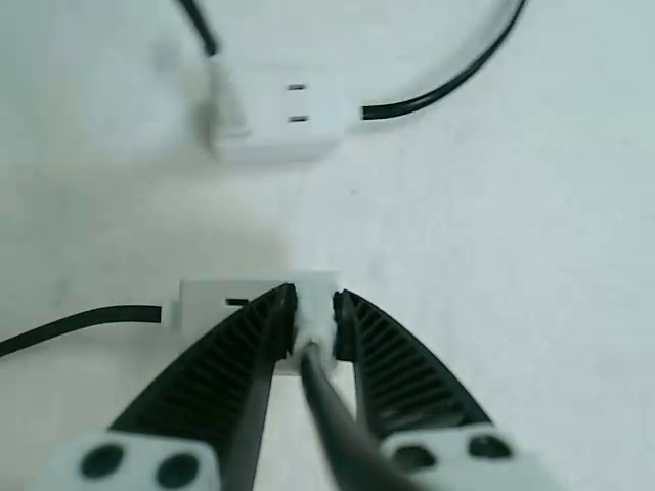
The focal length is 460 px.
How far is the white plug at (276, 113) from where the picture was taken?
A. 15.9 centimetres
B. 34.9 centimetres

A

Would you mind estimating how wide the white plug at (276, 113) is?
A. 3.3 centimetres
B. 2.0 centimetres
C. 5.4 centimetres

A

